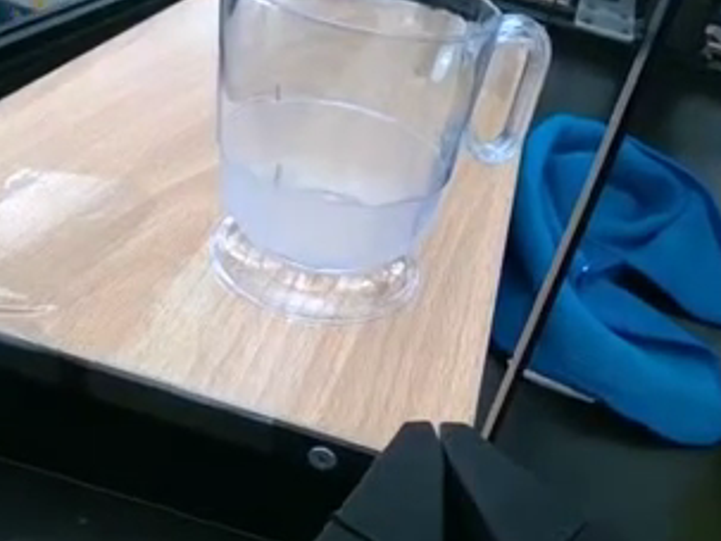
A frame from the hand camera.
pixel of the light-wood shelf: (29, 203)
viewer distance to the point at (246, 194): 204 mm
crumpled blue cloth in frame: Y
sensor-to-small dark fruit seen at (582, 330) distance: Not found
